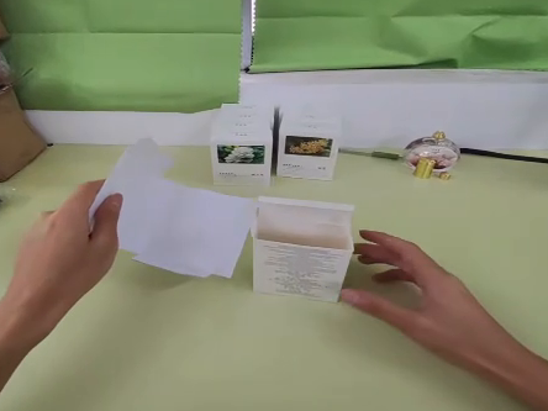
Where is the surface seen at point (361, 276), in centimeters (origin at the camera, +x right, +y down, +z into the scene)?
(8.3, 8.9, 43.2)

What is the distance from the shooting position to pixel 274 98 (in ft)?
1.830

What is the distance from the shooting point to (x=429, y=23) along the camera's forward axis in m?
0.551

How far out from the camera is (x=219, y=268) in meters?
0.388

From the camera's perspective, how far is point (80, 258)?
0.932 ft

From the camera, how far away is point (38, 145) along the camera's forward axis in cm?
58.1

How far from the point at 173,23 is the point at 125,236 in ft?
1.263

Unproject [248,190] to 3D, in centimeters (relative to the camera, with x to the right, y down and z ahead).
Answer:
(-3.9, -3.0, 55.3)

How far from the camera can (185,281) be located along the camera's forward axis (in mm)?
395

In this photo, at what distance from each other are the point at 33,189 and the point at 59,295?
1.047 feet

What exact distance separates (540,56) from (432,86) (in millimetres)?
220

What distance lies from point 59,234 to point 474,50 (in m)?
0.677

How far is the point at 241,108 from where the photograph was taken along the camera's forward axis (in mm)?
535

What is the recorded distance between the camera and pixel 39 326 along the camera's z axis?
273 mm

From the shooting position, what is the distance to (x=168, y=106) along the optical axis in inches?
21.66

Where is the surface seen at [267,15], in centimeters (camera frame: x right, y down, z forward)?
(-0.7, -38.4, 53.1)
